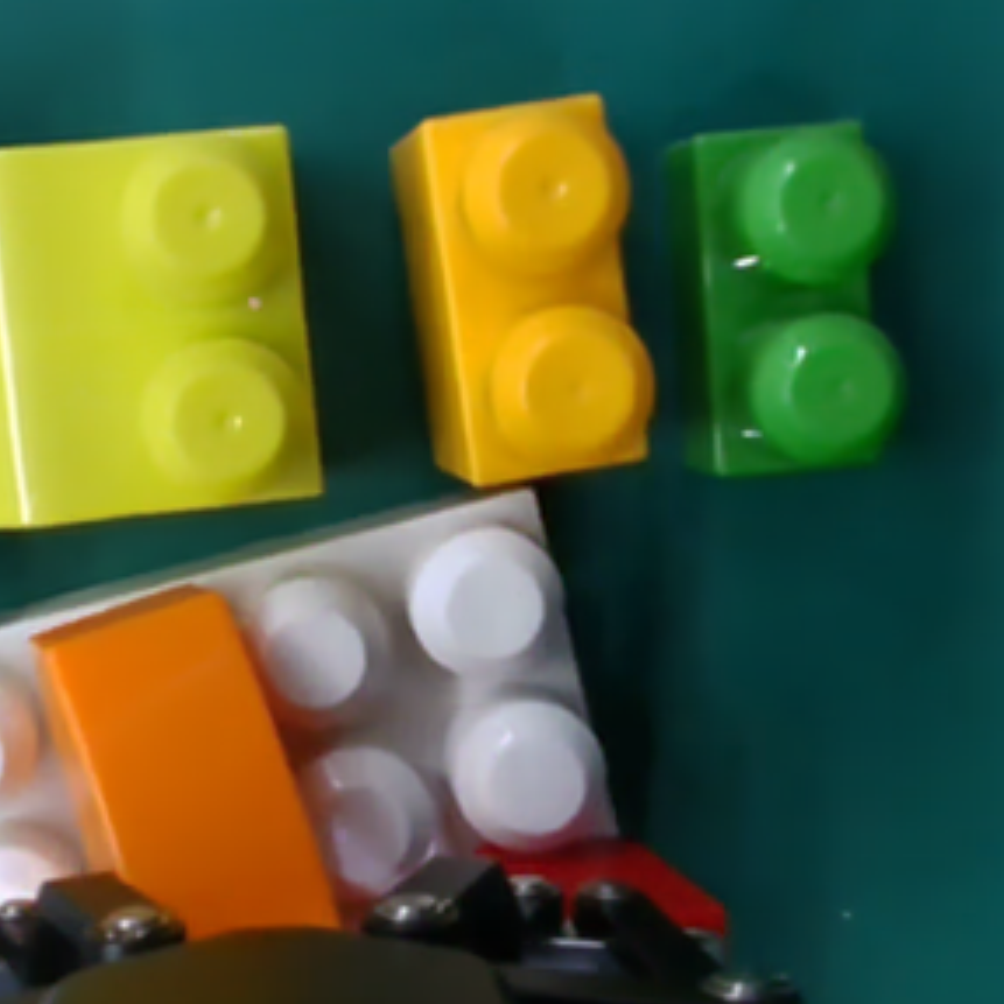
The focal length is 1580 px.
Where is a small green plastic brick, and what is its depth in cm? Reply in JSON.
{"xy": [778, 190], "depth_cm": 27.5}
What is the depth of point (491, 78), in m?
0.30
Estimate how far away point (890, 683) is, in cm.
32.1
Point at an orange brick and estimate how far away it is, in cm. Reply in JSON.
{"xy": [162, 729], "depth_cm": 25.7}
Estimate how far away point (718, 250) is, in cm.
29.2
